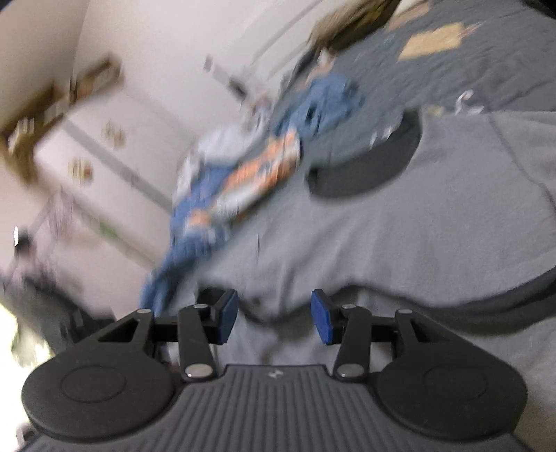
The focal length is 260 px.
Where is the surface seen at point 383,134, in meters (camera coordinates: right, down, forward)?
(0.171, -0.156, 0.362)

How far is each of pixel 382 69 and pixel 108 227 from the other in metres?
2.165

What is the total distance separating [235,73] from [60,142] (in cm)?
156.9

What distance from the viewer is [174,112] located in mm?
2178

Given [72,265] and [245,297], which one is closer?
[245,297]

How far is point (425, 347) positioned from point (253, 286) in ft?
0.997

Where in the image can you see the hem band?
(514, 298)

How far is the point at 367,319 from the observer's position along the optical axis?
0.086 m

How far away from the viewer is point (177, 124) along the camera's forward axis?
2301 mm

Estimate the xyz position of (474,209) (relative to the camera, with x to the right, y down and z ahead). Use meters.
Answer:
(0.173, -0.021, 0.176)

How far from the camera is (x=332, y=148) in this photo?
46.7cm

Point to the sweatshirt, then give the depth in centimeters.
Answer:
(416, 243), 20.8 centimeters

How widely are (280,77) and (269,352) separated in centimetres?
177.5

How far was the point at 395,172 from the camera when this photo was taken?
29.2 centimetres

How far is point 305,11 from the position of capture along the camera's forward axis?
1.109 metres

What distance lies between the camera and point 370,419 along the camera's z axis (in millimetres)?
40

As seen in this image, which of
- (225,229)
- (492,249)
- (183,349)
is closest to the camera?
(183,349)

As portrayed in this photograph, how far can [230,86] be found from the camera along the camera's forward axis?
1788 millimetres

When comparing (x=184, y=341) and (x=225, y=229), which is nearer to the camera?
(x=184, y=341)
